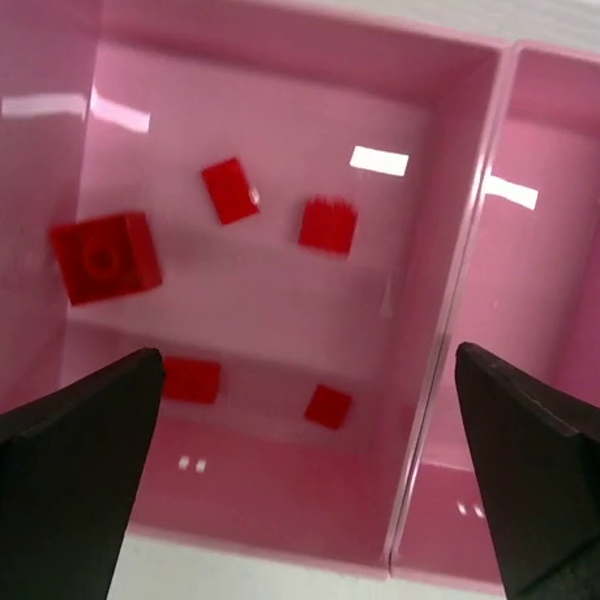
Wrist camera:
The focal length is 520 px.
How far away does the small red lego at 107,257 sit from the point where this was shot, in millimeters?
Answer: 197 mm
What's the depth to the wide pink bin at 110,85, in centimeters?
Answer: 20.7 cm
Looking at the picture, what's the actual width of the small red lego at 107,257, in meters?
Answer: 0.035 m
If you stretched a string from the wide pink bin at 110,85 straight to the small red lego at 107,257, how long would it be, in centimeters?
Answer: 7.1 cm
